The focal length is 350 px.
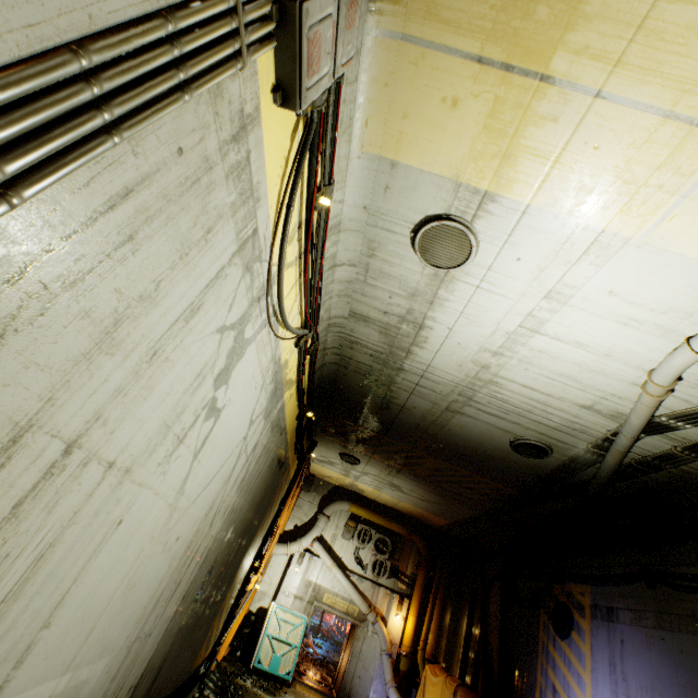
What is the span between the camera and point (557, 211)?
12.3 feet

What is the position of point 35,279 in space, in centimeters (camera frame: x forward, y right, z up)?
(129, -116, 26)

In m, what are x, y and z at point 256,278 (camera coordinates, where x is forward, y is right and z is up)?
(3.10, -0.82, 0.62)

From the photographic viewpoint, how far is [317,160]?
3033mm

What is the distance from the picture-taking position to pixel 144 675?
4277mm

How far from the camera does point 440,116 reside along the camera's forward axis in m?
3.45

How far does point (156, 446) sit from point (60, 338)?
132cm

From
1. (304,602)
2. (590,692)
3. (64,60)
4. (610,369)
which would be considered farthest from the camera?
(304,602)

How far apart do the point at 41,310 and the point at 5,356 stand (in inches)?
8.0

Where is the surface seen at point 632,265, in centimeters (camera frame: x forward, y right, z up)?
(389, 316, 93)

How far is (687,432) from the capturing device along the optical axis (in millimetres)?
5582

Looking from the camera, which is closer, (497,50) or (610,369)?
(497,50)

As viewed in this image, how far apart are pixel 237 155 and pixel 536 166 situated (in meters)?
2.95

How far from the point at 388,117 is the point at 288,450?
23.1 feet

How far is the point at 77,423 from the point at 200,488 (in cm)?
225

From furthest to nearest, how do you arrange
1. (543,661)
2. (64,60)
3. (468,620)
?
(468,620) → (543,661) → (64,60)

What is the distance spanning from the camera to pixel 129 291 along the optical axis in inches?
68.7

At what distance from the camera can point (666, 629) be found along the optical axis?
662 centimetres

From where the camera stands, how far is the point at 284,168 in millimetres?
2814

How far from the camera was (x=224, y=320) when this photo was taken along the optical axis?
2.81 meters

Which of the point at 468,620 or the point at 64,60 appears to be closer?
the point at 64,60

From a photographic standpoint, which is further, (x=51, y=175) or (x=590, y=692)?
(x=590, y=692)

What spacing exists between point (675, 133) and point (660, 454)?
5.56 m
